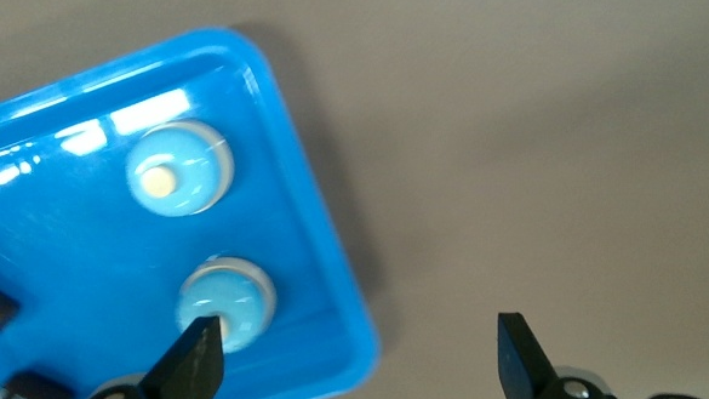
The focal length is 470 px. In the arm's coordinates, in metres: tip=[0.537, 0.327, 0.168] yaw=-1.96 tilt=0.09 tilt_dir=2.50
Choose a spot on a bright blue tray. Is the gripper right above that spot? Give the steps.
Bright blue tray: pixel (95, 266)
Going straight down, the gripper lands at: (378, 187)
Offset right in the picture ≈ -0.208 m
Offset up in the picture ≈ -0.058 m
Picture right, in the arm's axes = (cos(yaw), sin(yaw)) = (cos(-1.96), sin(-1.96)) = (-0.379, -0.925)
Picture up, in the arm's axes = (-sin(yaw), cos(yaw)) = (0.925, -0.379)
Move = offset right · picture right + offset up · picture up = -0.208 · (-0.379, -0.925) + (-0.058) · (0.925, -0.379) = (0.025, 0.214) m
Target = tip + move = (0.537, 0.327) + (0.025, 0.214) = (0.562, 0.541) m
Distance to move = √(0.025² + 0.214²) = 0.215 m
Lined up (within 0.02 m)? 0.215 ≥ 0.02, so no
